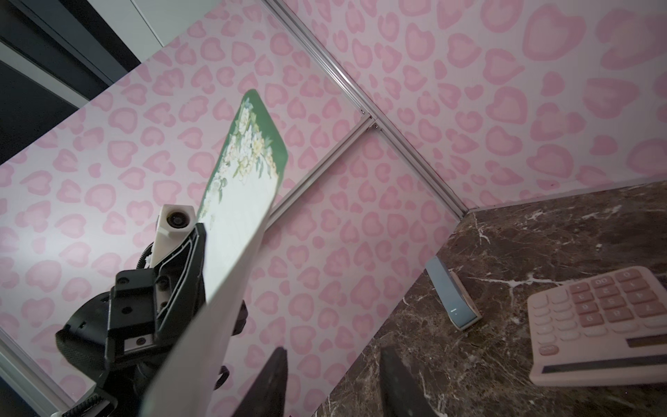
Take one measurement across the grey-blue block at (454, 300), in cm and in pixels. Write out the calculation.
Physical size ~ 13.9 cm
Edges: (432, 258), (468, 325)
Size in pixels = sqrt((468 - 432)**2 + (325 - 258)**2) = 76 px
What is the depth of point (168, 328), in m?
0.18
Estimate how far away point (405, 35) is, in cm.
50.6
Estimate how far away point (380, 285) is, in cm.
69.1
